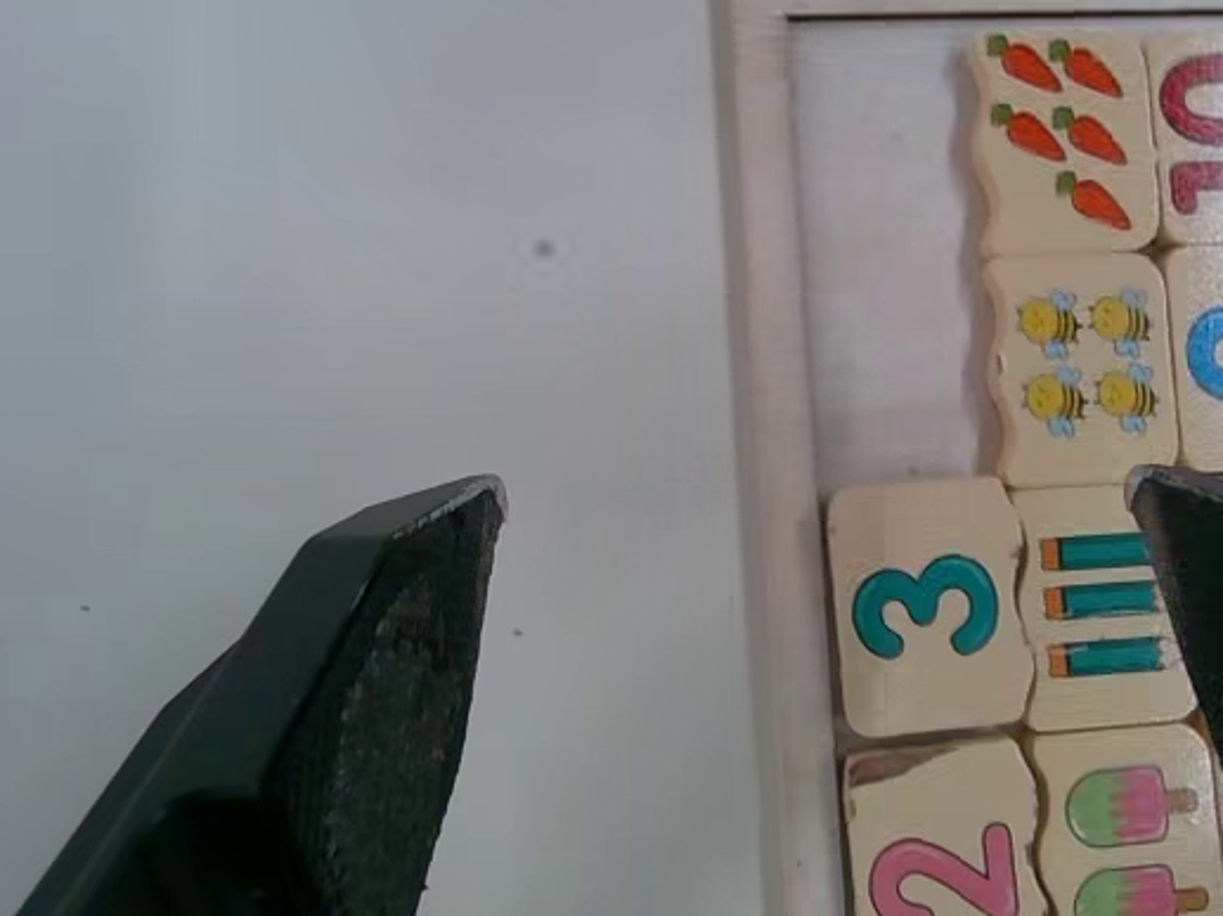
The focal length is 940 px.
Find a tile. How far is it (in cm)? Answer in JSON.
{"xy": [1082, 384], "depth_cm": 14.0}
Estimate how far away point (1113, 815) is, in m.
0.134
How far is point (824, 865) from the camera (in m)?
0.133
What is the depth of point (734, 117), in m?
0.144
